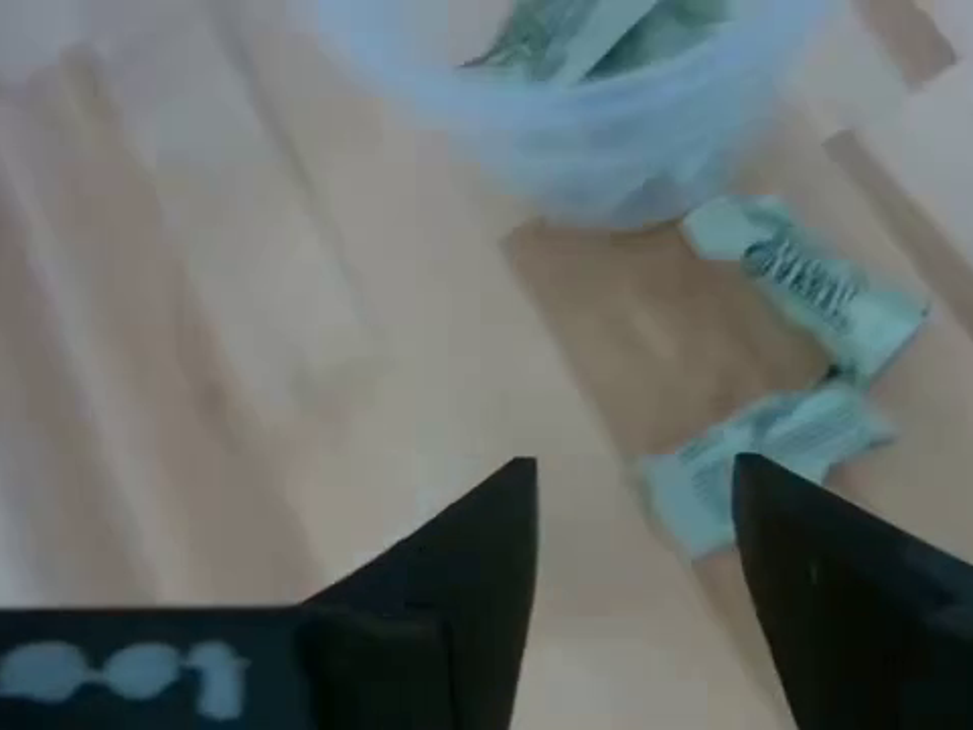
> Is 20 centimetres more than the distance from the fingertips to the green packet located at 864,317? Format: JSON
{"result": true}
